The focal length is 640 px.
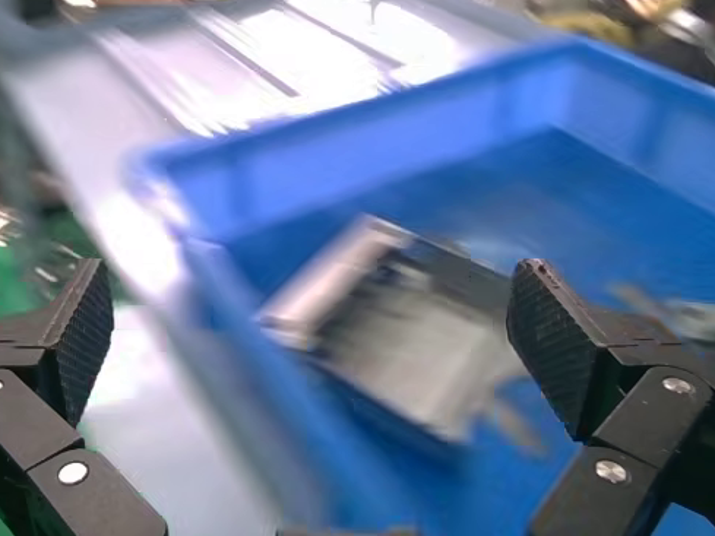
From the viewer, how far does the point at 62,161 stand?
0.451 meters

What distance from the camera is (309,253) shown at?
15.43 inches

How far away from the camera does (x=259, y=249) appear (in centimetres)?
39.1

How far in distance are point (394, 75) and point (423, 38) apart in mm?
112

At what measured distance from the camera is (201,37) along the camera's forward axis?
2.287 ft

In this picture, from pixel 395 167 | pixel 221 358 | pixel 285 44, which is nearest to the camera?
pixel 221 358

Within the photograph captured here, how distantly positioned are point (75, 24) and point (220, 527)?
0.554 m

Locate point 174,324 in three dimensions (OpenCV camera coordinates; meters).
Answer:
(-0.100, 0.031, 0.342)

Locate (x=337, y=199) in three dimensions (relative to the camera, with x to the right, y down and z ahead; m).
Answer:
(-0.015, -0.047, 0.439)

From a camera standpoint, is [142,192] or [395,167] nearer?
[142,192]

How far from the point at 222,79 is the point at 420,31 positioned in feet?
0.867

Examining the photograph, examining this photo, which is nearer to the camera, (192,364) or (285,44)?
(192,364)

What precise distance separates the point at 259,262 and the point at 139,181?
87 mm

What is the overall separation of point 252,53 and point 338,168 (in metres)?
0.298

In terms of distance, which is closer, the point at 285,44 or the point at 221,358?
the point at 221,358

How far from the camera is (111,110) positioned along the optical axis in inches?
21.45

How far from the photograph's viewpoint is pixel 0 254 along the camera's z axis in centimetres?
76.2

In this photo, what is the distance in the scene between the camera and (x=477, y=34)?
30.13 inches

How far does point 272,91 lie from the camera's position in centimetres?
60.3

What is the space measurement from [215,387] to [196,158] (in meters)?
0.134

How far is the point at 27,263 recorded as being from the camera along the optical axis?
2.522ft

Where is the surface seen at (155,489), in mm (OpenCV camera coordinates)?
(-207, 228, 640)

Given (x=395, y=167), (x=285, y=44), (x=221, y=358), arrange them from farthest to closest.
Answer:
(x=285, y=44) > (x=395, y=167) > (x=221, y=358)
